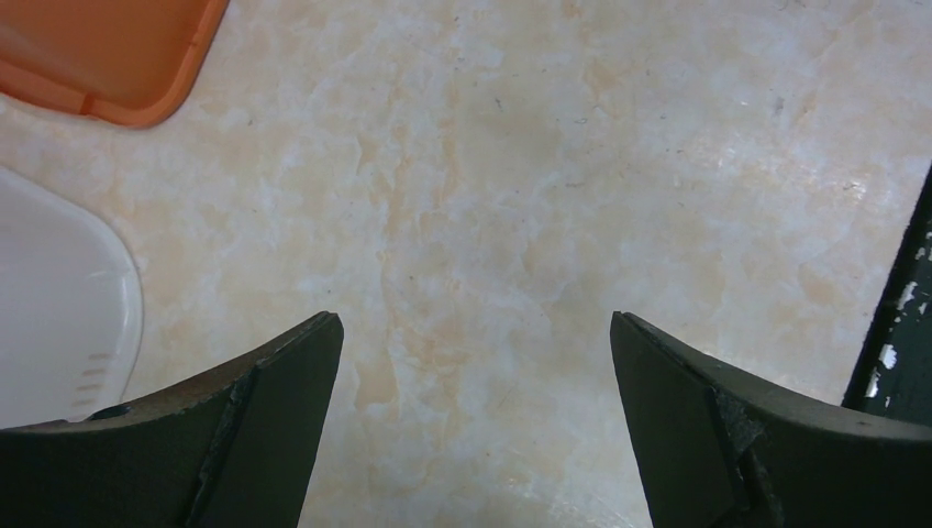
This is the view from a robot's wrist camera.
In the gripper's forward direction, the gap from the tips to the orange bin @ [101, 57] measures 22.0 centimeters.
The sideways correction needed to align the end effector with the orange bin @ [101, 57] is 24.5 centimeters to the left.
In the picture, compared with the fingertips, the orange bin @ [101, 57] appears higher.
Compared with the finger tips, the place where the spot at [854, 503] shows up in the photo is lower.
